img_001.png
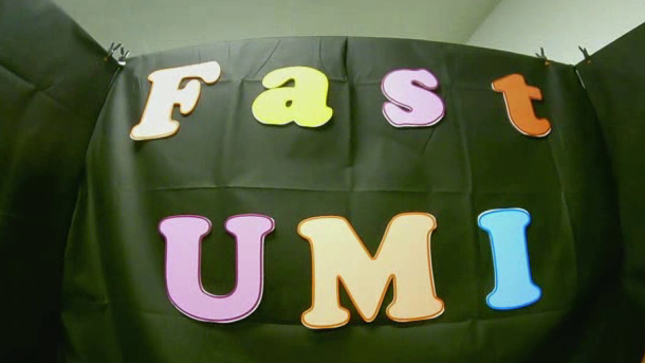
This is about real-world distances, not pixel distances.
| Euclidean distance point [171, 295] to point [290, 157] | 49.9 centimetres |
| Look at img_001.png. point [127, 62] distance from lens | 101.3 centimetres |
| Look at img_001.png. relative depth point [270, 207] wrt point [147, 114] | -12.5 centimetres |
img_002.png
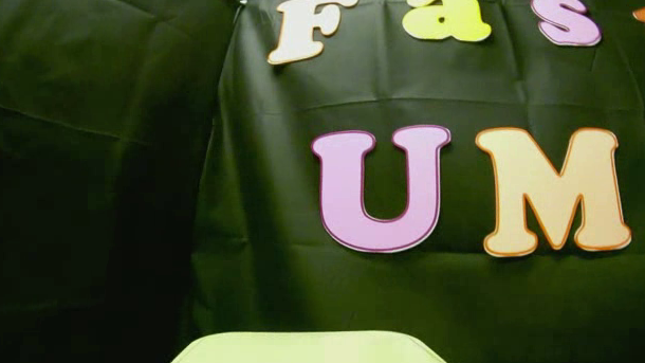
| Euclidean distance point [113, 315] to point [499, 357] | 85.6 centimetres |
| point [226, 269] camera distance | 84.6 centimetres |
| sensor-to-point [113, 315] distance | 58.3 centimetres |
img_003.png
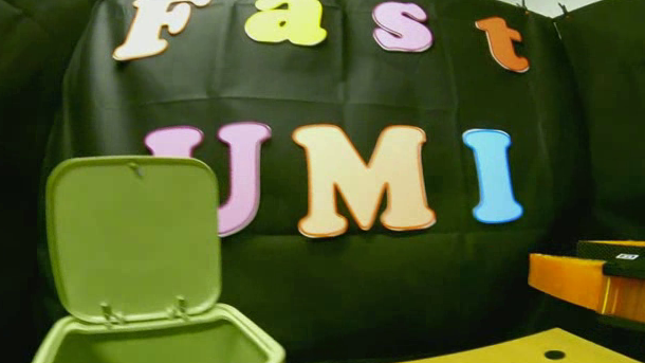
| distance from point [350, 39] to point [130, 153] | 67.2 centimetres |
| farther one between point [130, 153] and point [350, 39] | point [350, 39] |
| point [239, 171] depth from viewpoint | 75.8 centimetres |
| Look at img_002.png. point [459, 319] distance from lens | 58.8 centimetres |
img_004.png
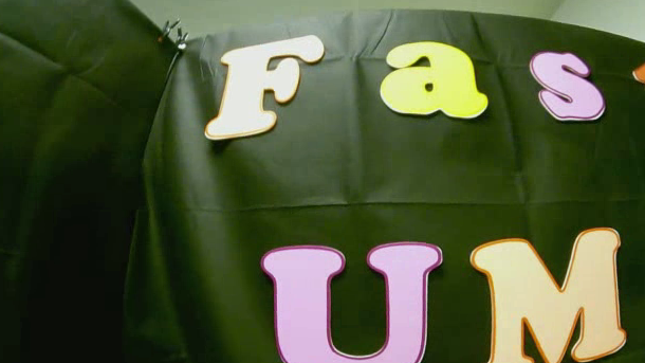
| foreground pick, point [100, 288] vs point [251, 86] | point [100, 288] |
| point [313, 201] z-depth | 59.9 centimetres |
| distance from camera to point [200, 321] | 56.2 centimetres |
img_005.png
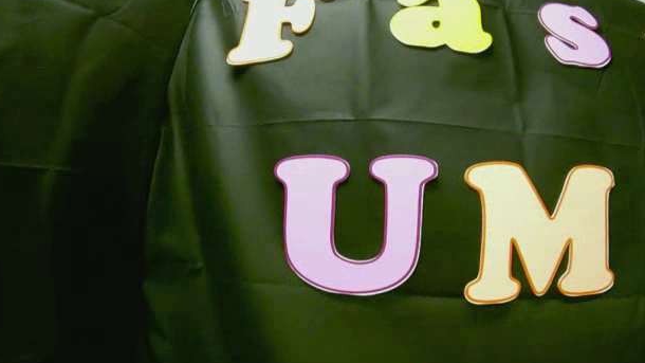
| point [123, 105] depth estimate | 62.5 centimetres |
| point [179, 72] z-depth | 77.7 centimetres |
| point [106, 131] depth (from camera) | 58.6 centimetres |
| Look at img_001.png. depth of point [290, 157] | 85.1 centimetres |
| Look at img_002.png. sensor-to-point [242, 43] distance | 96.3 centimetres |
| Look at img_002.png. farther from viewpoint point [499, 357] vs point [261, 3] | point [261, 3] |
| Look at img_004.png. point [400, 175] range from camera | 59.3 centimetres |
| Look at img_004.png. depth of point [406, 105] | 65.3 centimetres |
